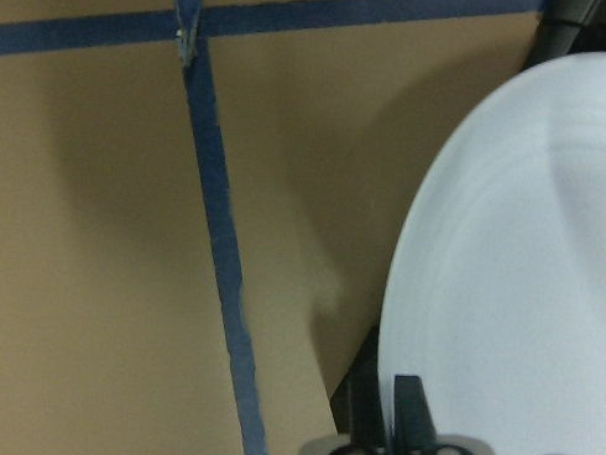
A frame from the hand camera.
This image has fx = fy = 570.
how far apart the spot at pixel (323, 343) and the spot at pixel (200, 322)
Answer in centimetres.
5.0 cm
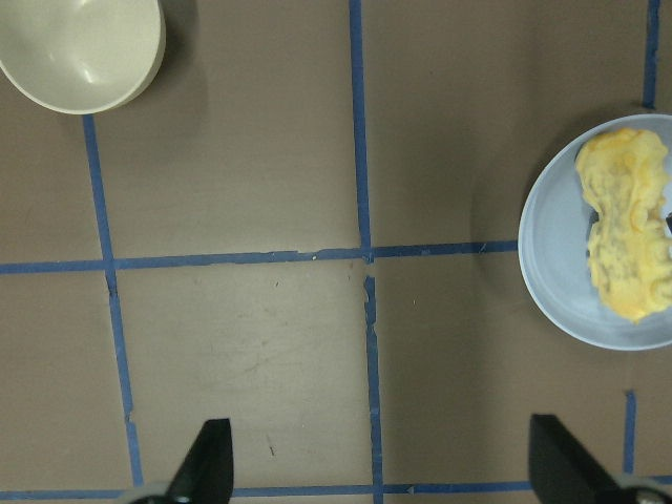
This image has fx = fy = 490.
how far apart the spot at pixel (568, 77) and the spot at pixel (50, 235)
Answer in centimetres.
48.3 cm
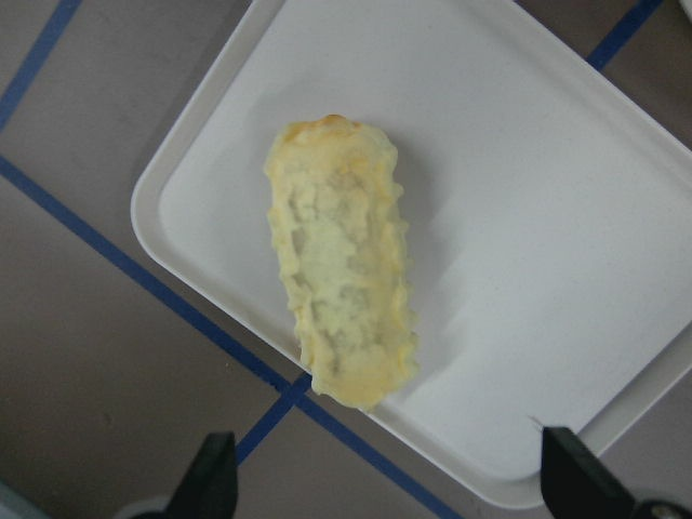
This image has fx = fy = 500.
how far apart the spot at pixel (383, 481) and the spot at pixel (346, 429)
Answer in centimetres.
4.3 cm
